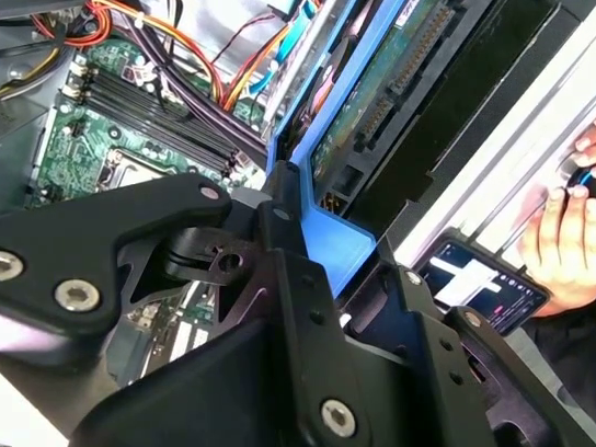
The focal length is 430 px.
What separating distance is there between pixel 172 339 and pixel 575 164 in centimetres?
44.0

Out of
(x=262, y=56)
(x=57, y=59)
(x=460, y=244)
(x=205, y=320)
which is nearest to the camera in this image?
(x=262, y=56)

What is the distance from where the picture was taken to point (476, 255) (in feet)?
1.513

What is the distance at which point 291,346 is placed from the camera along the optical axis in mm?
72

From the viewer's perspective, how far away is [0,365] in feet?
0.202

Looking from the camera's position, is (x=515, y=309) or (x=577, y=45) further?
(x=515, y=309)

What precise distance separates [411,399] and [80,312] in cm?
6.2

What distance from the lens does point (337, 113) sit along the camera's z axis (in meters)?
0.151

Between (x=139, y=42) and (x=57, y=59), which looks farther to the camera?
(x=57, y=59)

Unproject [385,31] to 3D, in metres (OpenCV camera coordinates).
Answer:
(0.026, -0.058, 0.133)

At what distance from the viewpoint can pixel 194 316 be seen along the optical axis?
0.484 meters

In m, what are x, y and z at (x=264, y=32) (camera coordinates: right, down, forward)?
(-0.028, -0.157, 0.358)

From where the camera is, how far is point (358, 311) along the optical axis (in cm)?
12.9

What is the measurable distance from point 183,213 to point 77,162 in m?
0.347

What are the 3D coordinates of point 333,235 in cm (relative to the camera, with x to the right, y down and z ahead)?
(1.1, 0.4, 13.0)

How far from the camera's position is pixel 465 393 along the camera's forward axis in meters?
0.082

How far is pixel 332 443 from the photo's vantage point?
0.059 m

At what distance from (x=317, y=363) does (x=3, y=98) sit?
0.390 metres

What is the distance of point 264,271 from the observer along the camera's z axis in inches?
3.78

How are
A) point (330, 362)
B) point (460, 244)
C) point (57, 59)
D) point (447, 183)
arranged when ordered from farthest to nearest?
point (460, 244)
point (57, 59)
point (447, 183)
point (330, 362)

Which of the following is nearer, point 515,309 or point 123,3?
point 123,3

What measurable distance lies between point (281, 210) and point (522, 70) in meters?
0.158

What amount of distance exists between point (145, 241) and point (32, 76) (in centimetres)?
33.4
